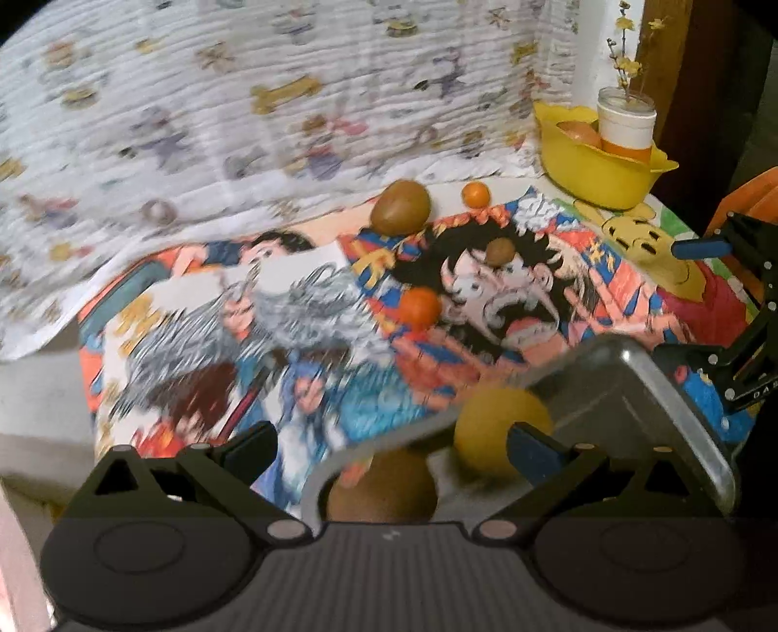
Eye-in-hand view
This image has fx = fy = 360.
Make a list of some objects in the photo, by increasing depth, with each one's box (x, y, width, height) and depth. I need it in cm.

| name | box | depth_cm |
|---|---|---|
| brown oval fruit | [327, 449, 111, 74] | 17.6 |
| yellow round fruit | [454, 386, 99, 93] | 19.1 |
| gray metal tray | [301, 334, 437, 198] | 25.3 |
| small orange fruit | [397, 287, 45, 44] | 27.8 |
| white glass jar | [598, 87, 58, 76] | 31.5 |
| small brown nut | [485, 237, 31, 30] | 32.5 |
| brown oval fruit | [370, 180, 61, 56] | 33.6 |
| brown oval fruit | [557, 121, 45, 28] | 35.8 |
| yellow plastic bowl | [534, 102, 145, 109] | 37.2 |
| small orange fruit | [461, 181, 30, 28] | 38.7 |

